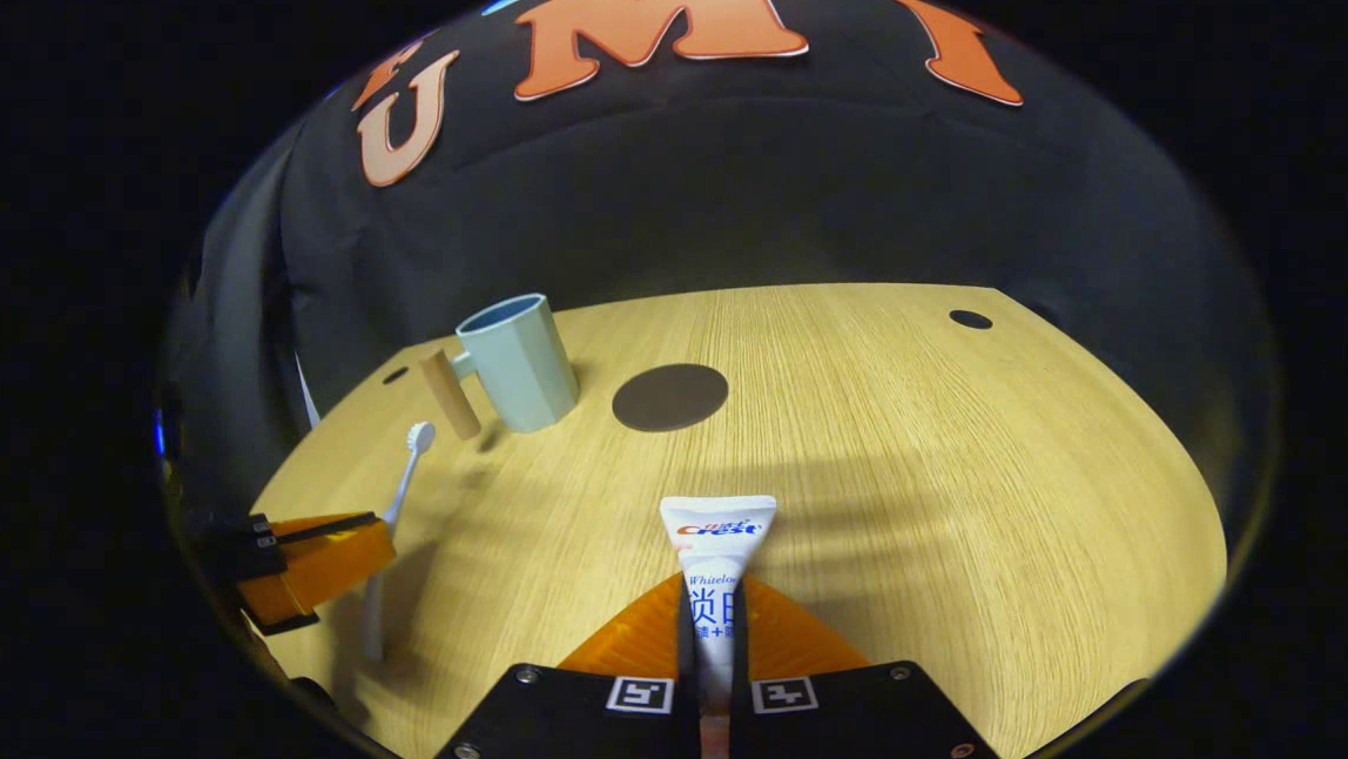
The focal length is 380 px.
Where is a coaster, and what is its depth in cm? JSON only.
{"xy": [669, 396], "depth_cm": 28.5}
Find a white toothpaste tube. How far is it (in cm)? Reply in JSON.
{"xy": [718, 538], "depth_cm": 14.9}
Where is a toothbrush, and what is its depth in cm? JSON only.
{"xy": [419, 440], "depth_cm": 17.2}
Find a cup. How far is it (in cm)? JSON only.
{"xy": [519, 364], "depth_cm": 23.8}
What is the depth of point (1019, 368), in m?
0.256
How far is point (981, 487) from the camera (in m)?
0.174
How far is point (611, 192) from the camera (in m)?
0.360
